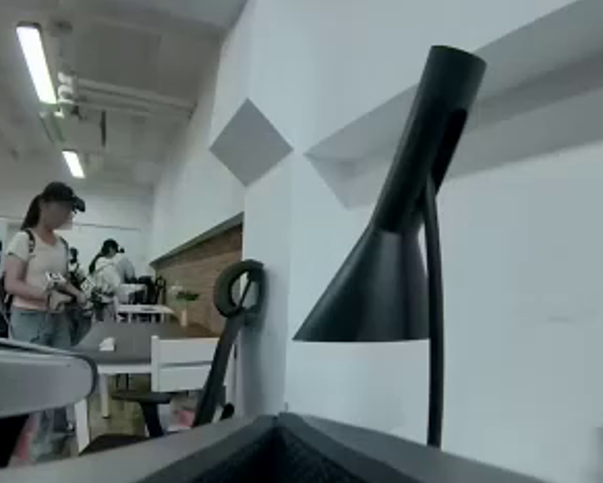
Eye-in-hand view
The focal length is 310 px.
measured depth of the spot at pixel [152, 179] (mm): 4607
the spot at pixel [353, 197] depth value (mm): 925
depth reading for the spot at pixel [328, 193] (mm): 939
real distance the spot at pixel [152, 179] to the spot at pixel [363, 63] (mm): 4700
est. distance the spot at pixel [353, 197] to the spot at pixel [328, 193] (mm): 75
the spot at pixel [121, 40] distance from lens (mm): 2218
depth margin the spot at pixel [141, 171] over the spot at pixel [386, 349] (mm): 3671
